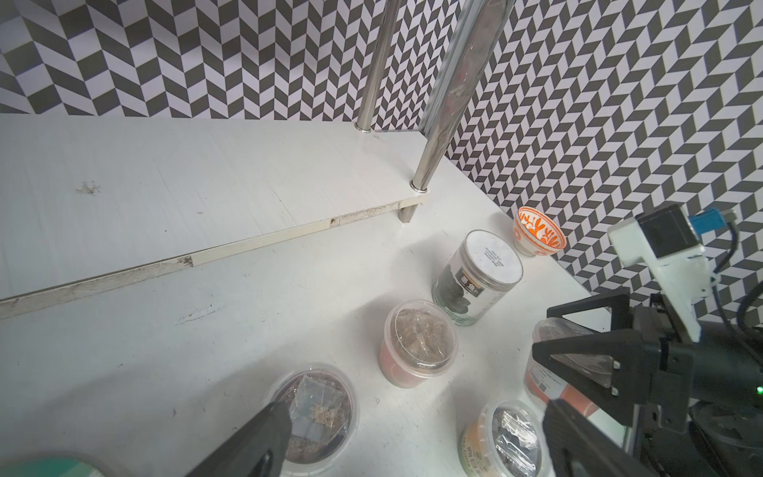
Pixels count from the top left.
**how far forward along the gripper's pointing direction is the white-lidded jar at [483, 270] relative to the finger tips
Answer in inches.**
8.2 inches

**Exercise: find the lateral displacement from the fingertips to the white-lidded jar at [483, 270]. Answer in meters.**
right 0.092 meters

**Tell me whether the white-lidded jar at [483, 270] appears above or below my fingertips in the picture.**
above

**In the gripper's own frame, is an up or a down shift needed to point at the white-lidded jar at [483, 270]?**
down

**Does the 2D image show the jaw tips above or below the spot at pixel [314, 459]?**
above

